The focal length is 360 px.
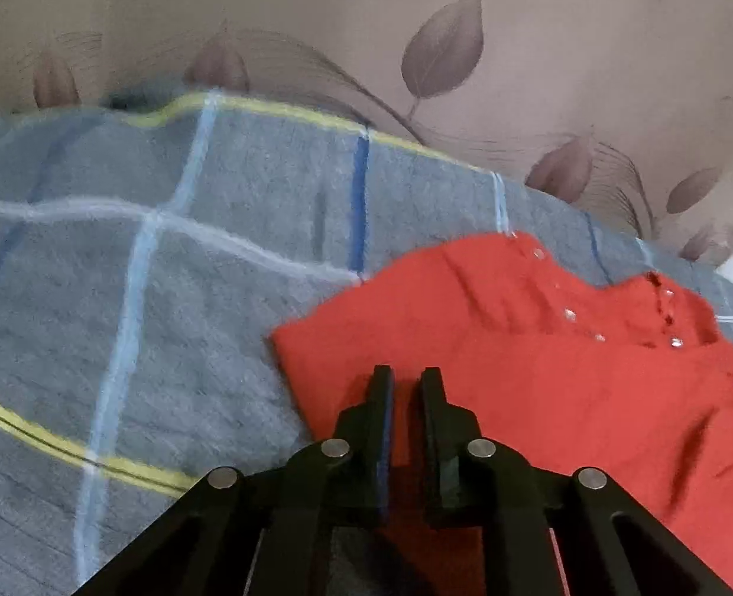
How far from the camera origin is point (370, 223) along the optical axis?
0.20 meters

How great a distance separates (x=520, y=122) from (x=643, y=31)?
134 mm

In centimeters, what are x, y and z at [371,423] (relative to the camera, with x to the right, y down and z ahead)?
(0.1, 3.4, 9.4)

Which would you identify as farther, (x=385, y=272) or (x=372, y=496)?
(x=385, y=272)

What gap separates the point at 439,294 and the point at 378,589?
13.5 cm

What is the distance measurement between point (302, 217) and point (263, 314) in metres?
0.07

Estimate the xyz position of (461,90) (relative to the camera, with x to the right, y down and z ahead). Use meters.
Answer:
(0.067, -0.151, 0.227)

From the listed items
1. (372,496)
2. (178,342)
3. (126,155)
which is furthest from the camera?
(126,155)

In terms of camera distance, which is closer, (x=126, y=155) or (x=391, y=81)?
(x=126, y=155)

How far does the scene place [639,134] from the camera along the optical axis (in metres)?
0.22

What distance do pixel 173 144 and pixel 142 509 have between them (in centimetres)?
19.9

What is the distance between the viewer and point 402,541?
10.8 cm

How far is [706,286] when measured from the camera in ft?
1.04

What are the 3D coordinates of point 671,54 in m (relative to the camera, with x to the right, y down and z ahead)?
(0.230, -0.187, 0.155)

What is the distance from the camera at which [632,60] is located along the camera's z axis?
0.17m

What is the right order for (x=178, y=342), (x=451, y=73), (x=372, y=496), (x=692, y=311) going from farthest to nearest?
(x=692, y=311), (x=451, y=73), (x=178, y=342), (x=372, y=496)

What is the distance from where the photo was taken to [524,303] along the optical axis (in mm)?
183

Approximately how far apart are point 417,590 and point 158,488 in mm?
96

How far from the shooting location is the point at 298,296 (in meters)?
0.16

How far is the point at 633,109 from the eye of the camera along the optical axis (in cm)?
20.7

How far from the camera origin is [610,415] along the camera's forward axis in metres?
0.16

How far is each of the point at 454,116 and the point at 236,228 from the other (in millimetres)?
182

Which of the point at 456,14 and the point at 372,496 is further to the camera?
the point at 456,14
